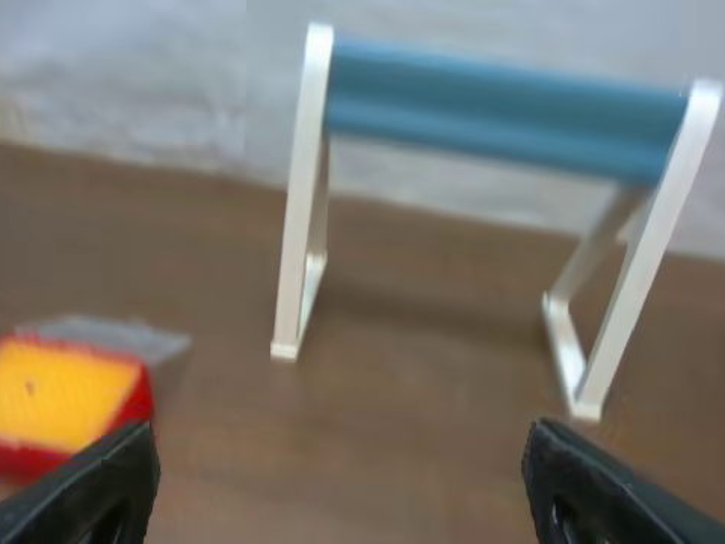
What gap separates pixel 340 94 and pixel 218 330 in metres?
0.262

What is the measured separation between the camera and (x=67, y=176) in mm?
693

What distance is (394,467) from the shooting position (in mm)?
402

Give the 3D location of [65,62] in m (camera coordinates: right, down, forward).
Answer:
(-0.421, -0.297, 0.680)

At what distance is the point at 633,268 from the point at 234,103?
0.540 m

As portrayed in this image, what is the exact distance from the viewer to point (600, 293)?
63.4 centimetres

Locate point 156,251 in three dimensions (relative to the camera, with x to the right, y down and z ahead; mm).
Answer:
(-248, -24, 583)

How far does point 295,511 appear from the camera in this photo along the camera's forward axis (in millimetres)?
361

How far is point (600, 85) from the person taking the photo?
36.2 centimetres

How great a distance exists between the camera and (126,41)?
2.152 feet

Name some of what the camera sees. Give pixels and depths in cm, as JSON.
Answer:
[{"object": "stand", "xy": [497, 118], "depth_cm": 38.0}]

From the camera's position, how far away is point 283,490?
0.372 m

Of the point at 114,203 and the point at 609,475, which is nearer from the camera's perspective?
the point at 609,475

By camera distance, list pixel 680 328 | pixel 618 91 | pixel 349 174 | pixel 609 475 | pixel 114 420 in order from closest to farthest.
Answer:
pixel 609 475 → pixel 114 420 → pixel 618 91 → pixel 680 328 → pixel 349 174

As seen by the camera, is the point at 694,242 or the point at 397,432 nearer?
the point at 397,432

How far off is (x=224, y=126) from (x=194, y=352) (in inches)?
14.81

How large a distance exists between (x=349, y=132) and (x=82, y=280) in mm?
346

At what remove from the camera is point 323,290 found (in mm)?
566
